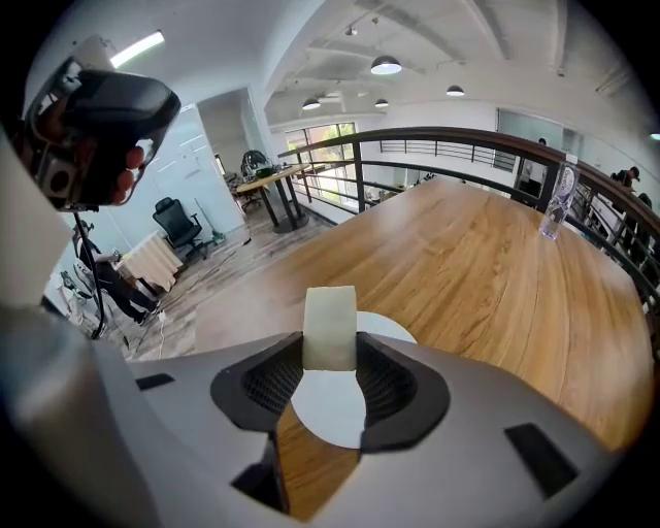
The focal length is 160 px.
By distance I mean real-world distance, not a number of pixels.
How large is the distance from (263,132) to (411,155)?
5560 mm

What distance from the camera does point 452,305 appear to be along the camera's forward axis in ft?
0.597

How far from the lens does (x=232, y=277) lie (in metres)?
1.525

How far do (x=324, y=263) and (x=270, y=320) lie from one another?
141 mm

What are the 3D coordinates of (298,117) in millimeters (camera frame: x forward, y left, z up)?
(3853, 1062, 4586)

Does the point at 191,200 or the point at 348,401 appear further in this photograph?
the point at 191,200

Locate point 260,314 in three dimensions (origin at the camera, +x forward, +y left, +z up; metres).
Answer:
(0.239, 0.119, -0.088)

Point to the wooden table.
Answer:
(484, 269)

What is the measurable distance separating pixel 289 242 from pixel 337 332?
1798 millimetres

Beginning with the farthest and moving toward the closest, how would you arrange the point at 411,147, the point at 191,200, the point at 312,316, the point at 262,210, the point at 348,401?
the point at 411,147
the point at 262,210
the point at 191,200
the point at 348,401
the point at 312,316

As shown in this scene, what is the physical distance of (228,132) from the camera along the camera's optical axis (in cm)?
316.9

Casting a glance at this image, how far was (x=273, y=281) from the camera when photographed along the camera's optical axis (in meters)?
0.291

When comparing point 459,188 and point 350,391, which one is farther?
point 459,188

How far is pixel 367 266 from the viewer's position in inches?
10.71

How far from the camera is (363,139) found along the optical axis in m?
0.964

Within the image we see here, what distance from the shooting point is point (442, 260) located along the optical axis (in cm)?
24.4

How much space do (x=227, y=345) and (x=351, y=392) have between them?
196 mm

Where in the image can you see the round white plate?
[327,413]

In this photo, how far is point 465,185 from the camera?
1.592ft
